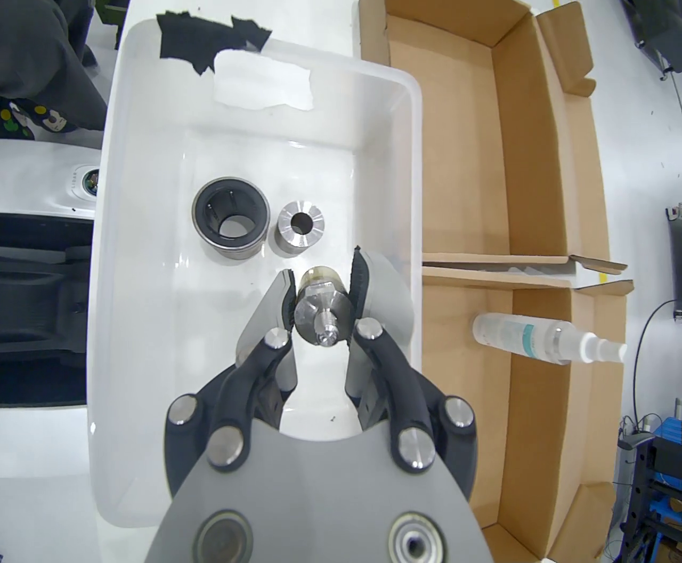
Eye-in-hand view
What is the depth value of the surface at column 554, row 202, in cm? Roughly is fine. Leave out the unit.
27
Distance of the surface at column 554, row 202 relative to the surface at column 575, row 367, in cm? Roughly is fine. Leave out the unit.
19
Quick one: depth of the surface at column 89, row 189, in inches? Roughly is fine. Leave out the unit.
16
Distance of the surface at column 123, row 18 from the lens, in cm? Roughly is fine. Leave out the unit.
61
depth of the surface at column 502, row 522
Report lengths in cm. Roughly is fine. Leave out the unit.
30
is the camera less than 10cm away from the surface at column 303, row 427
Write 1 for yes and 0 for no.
0
